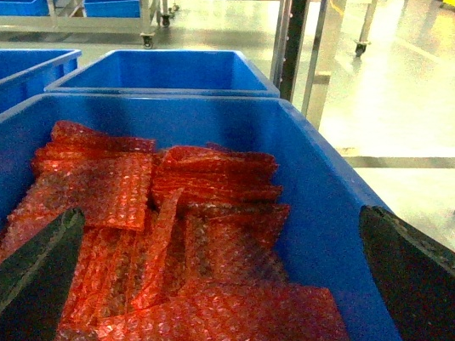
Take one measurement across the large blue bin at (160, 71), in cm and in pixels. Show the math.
True span ≈ 35.4 cm
Edge pixels: (74, 70), (262, 74)
Span in pixels = sqrt((262 - 74)^2 + (74 - 70)^2) = 188 px
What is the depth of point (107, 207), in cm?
34.2
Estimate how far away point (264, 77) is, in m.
0.611
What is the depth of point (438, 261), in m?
0.076
